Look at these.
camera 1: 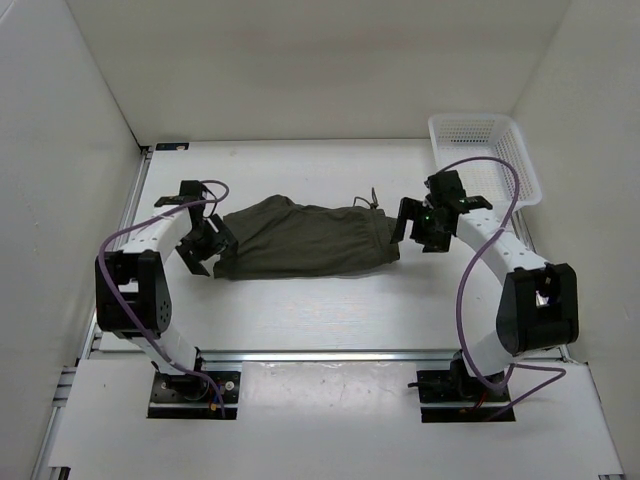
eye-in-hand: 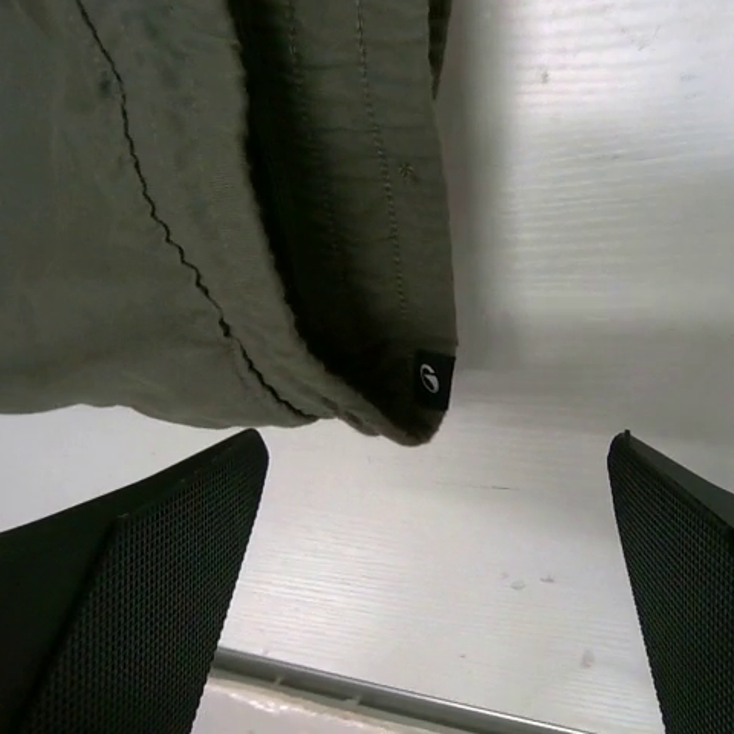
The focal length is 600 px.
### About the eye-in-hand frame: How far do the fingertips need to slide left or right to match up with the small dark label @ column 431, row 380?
Left by 0.3cm

